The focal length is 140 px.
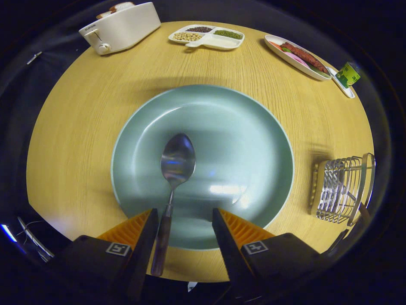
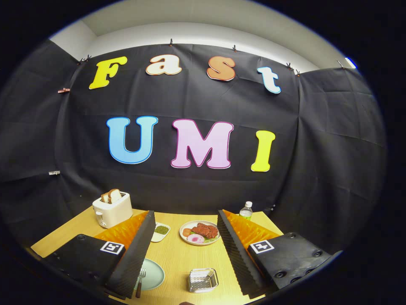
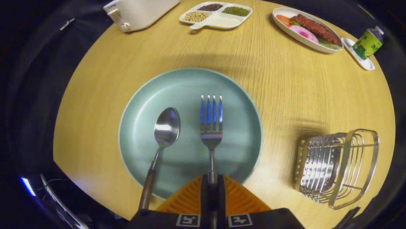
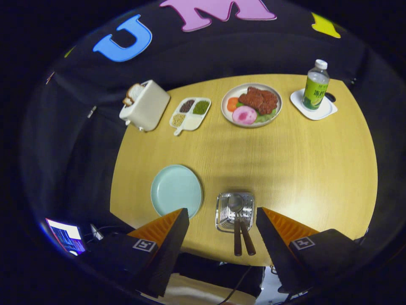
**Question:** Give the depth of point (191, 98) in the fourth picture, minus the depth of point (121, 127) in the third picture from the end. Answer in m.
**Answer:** -0.150

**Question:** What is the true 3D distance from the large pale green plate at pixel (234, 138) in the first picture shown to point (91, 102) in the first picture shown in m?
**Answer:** 0.256

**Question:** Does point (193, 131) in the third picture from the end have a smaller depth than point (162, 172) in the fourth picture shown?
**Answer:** no

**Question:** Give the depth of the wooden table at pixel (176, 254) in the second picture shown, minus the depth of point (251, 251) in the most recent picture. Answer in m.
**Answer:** 0.280

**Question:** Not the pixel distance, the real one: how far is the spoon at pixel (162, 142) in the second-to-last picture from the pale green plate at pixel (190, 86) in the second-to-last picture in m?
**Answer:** 0.104

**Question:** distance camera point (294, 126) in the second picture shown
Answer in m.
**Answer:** 0.912

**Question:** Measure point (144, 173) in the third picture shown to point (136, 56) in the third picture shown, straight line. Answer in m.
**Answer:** 0.270

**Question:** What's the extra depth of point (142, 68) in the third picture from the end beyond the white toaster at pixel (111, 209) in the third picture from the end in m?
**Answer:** 0.206

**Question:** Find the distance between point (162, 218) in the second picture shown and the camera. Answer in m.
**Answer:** 0.690

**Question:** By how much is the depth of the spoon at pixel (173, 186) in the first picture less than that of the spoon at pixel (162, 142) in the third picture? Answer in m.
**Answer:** 0.042

